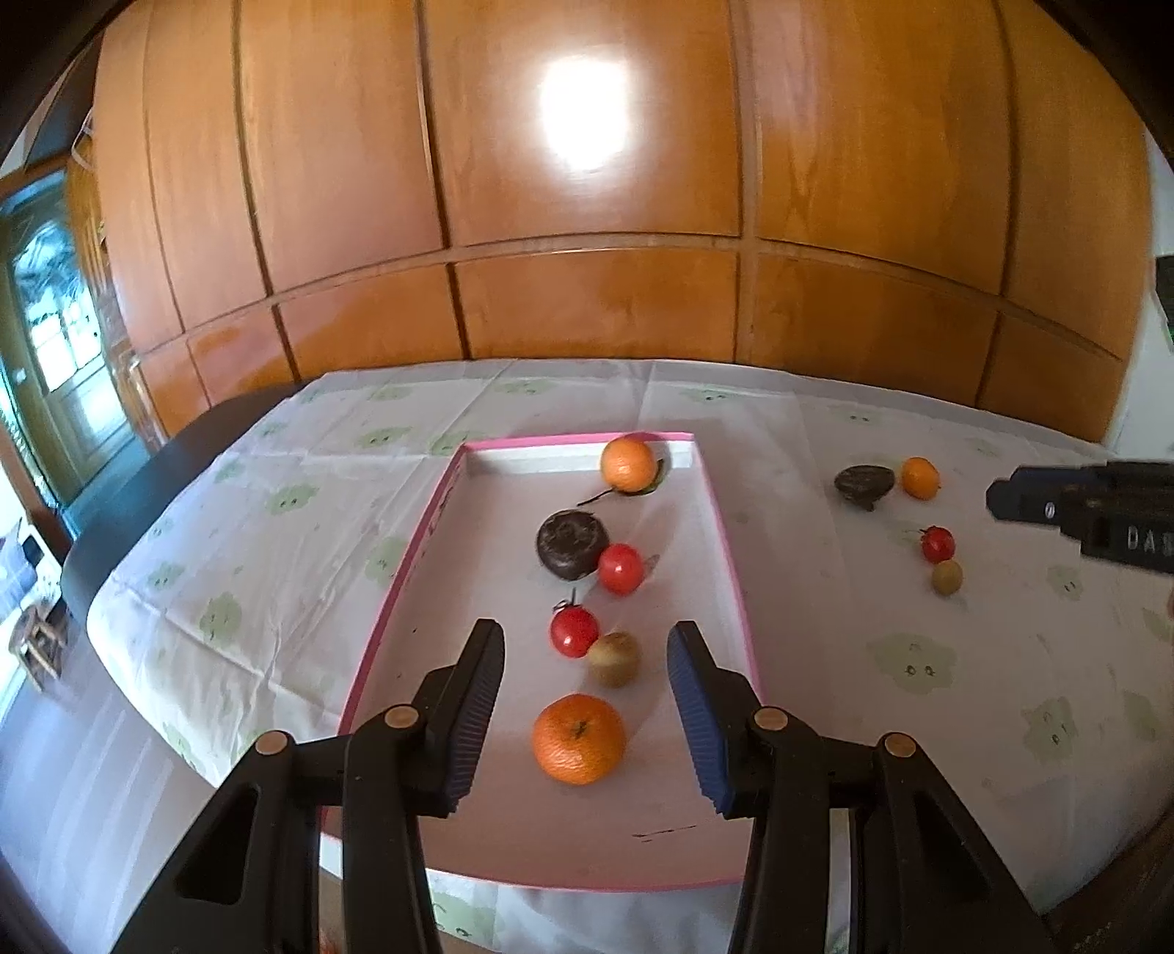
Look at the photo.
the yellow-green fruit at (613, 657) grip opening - 2.5 cm
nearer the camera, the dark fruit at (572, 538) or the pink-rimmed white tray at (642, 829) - The pink-rimmed white tray
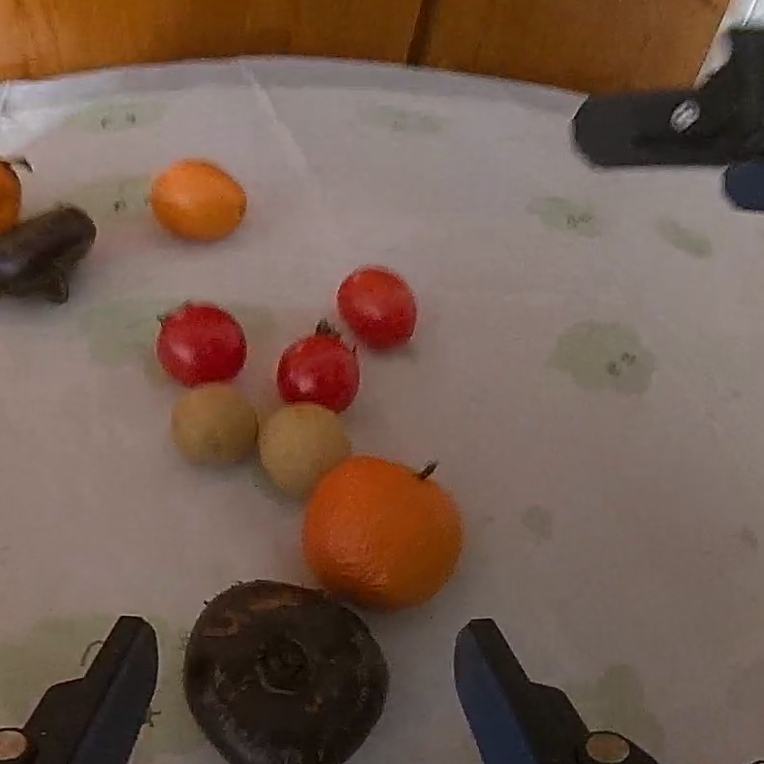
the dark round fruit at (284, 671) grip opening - 4.5 cm
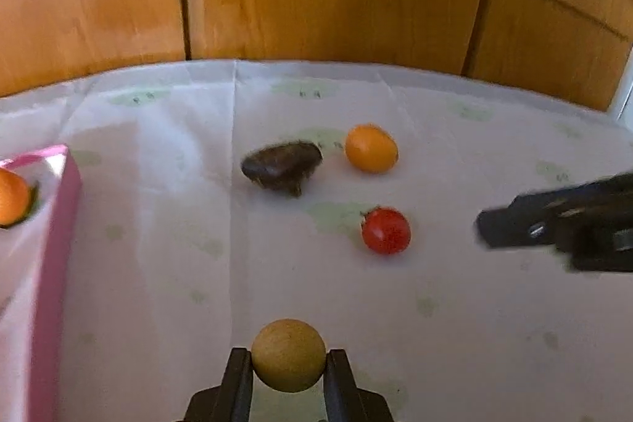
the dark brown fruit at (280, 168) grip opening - 4.2 cm
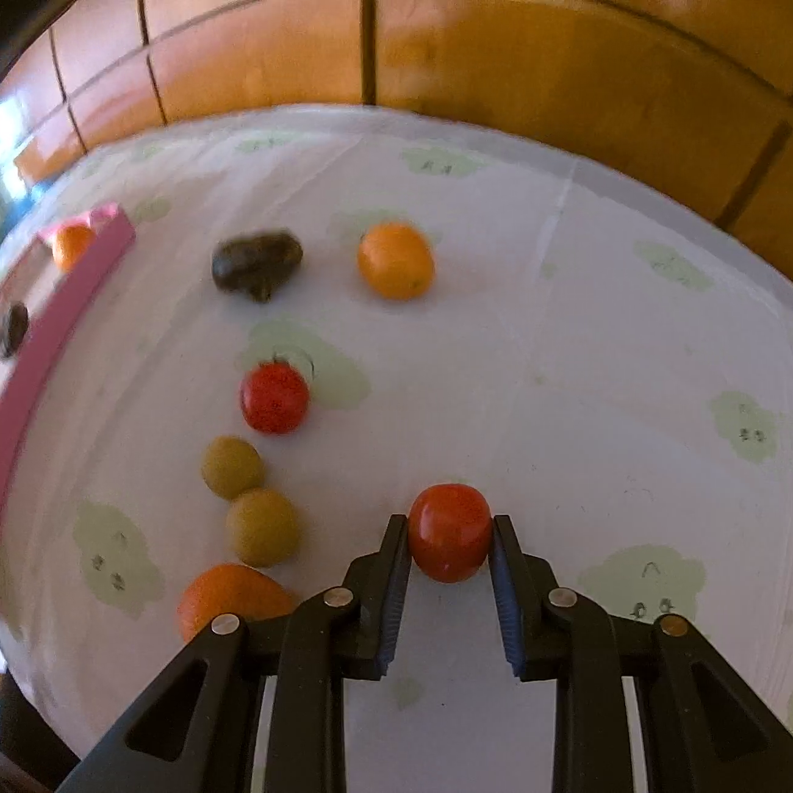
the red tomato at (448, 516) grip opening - 2.5 cm
